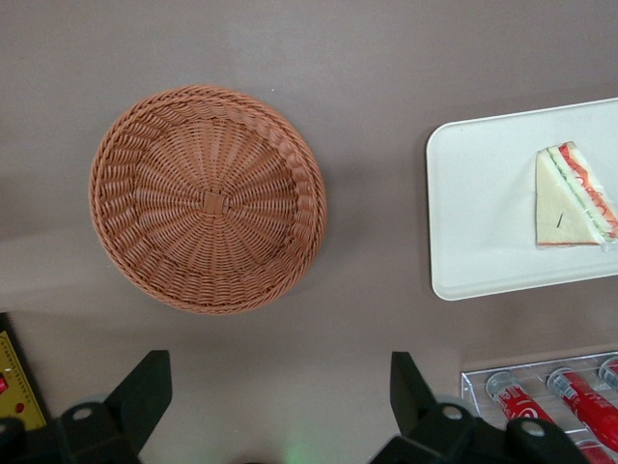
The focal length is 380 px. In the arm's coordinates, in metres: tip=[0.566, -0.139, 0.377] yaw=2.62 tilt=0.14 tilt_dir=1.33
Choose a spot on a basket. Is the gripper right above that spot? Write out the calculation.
Basket: pixel (209, 197)
Where the gripper would land: (290, 198)
Gap right in the image ≈ -0.109 m
Gap up in the image ≈ 0.003 m
Image right, in the arm's axes = (cos(yaw), sin(yaw)) = (cos(2.62), sin(2.62)) = (-0.867, 0.498)
Image up, in the arm's axes = (-sin(yaw), cos(yaw)) = (-0.498, -0.867)
Move = gap right × image right + gap up × image up = -0.109 × (-0.867, 0.498) + 0.003 × (-0.498, -0.867) = (0.093, -0.057) m
Goal = tip + move = (0.566, -0.139) + (0.093, -0.057) = (0.659, -0.196) m
Length of the move = √(0.093² + (-0.057)²) = 0.109 m
Lined up (within 0.02 m)? 0.109 ≥ 0.02, so no
